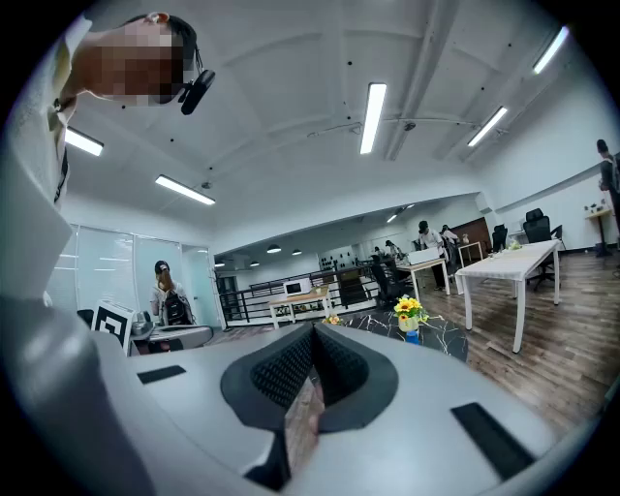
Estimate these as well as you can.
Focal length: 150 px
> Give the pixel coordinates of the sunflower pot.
(408, 313)
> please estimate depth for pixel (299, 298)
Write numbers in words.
Two hundred thirty-two centimetres
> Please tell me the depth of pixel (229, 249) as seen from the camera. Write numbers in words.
Three hundred seventy-four centimetres
